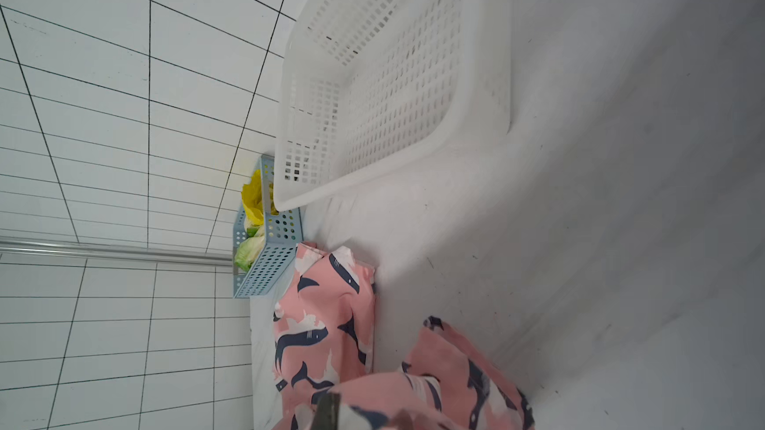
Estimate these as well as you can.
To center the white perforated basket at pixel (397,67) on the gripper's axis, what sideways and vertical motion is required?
right: 6.9 centimetres / up: 10.3 centimetres

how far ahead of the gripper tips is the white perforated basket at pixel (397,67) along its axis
~39.8 centimetres

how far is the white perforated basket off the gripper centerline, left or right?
right: 6.9 centimetres

